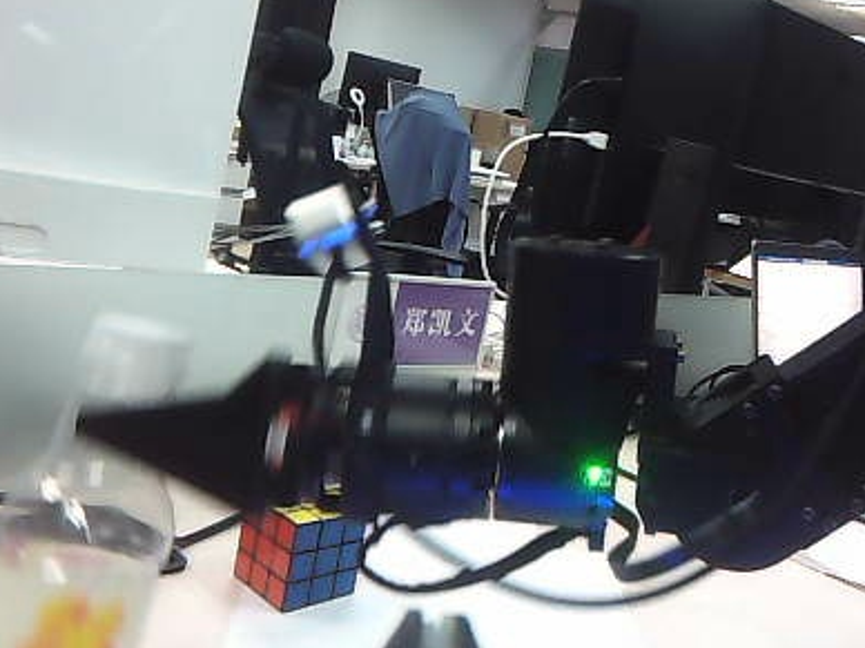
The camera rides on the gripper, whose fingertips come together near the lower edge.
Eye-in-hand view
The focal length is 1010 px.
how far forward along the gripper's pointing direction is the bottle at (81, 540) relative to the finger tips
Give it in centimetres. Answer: About 20.1 cm, forward only.
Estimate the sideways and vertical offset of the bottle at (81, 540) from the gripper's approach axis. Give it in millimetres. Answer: Shift 157 mm left and 199 mm down.
